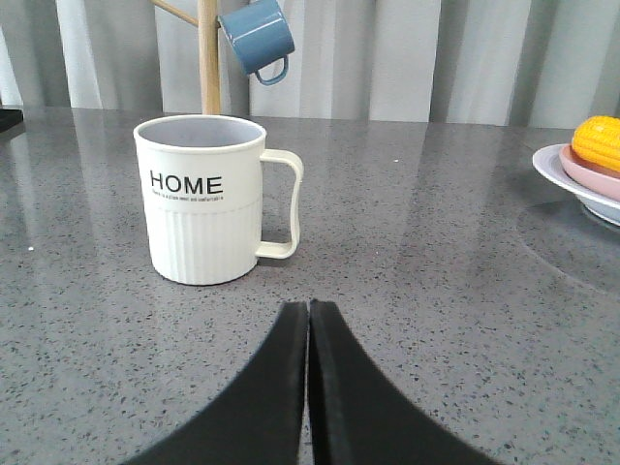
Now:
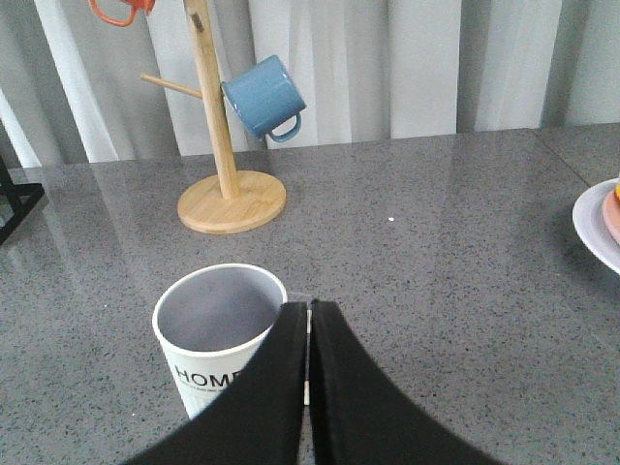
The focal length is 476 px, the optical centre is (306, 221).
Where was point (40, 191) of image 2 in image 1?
[19, 115]
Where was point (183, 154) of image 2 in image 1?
[166, 110]
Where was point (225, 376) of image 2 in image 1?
[199, 180]
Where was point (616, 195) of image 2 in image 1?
[571, 146]
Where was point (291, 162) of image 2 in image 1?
[272, 124]
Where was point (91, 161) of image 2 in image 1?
[74, 106]
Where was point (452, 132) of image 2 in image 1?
[425, 120]
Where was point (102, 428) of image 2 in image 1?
[58, 266]
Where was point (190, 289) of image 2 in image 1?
[170, 130]
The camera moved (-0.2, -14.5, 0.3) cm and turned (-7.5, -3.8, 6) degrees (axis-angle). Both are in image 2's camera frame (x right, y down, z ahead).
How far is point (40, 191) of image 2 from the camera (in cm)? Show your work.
Same point in image 1: (19, 115)
Lens distortion: small
Corrected for the turn = (19, 115) rotated by (7.5, 3.8, -6) degrees = (39, 82)
Shift in y = 82 - 191 = -109 px
Pixels from centre = 82 - 221 = -139 px
Depth = (focal length * move down - pixels from centre * move ahead) / shift = (476 * (-14.5) - (-139) * 0.3) / (-109) = (-6902 - (-41.7)) / (-109) = -6860.3 / (-109) = 62.9 cm
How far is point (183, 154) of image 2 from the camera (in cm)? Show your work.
Same point in image 1: (166, 110)
Lens distortion: small
Corrected for the turn = (166, 110) rotated by (7.5, 3.8, -6) degrees = (181, 59)
Shift in y = 59 - 154 = -95 px
Pixels from centre = 59 - 221 = -162 px
Depth = (focal length * move down - pixels from centre * move ahead) / shift = (476 * (-14.5) - (-162) * 0.3) / (-95) = (-6902 - (-48.6)) / (-95) = -6853.4 / (-95) = 72.1 cm
